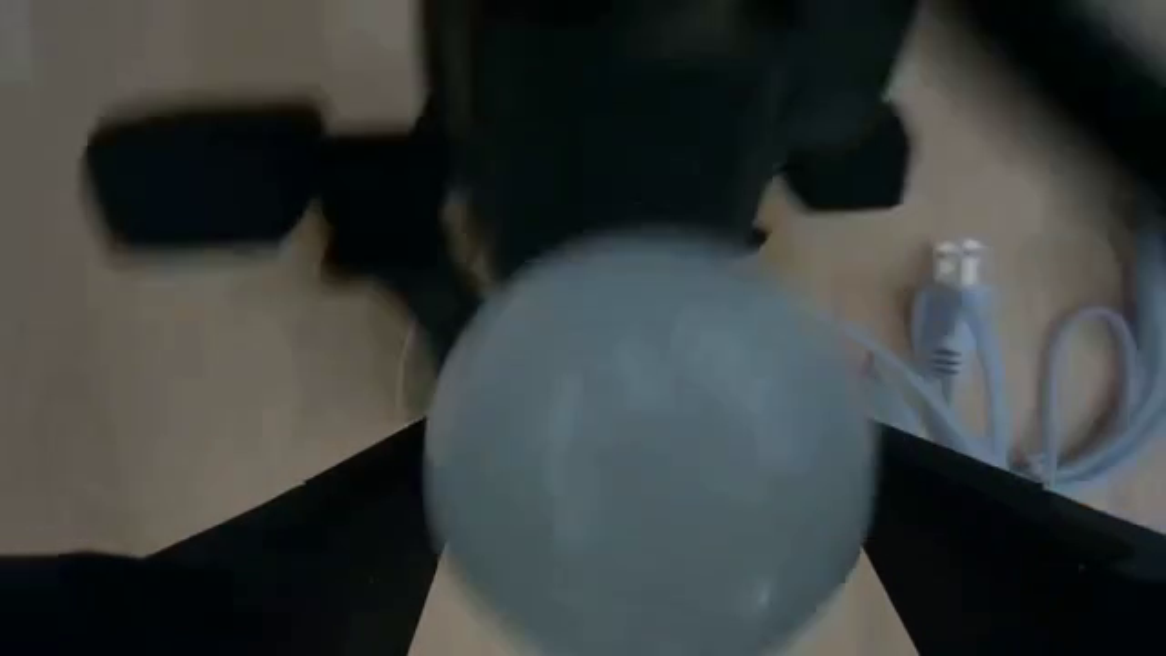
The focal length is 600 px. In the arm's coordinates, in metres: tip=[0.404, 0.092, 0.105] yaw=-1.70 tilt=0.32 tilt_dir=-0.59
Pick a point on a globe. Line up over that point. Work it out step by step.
Globe: at (649, 438)
Going straight down, the gripper lands at: (647, 432)
Error right in the image ≈ -0.009 m
Error up in the image ≈ 0.009 m
Image right, in the arm's axes = (cos(yaw), sin(yaw)) = (cos(-1.70), sin(-1.70)) = (-0.129, -0.992)
Image up, in the arm's axes = (-sin(yaw), cos(yaw)) = (0.992, -0.129)
Move = error right · image right + error up · image up = -0.009 · (-0.129, -0.992) + 0.009 · (0.992, -0.129) = (0.010, 0.008) m
Target = tip + move = (0.404, 0.092) + (0.010, 0.008) = (0.414, 0.100) m
Length of the move = √(0.010² + 0.008²) = 0.013 m
Lined up before the move (within 0.02 m)? 0.013 < 0.02, so yes
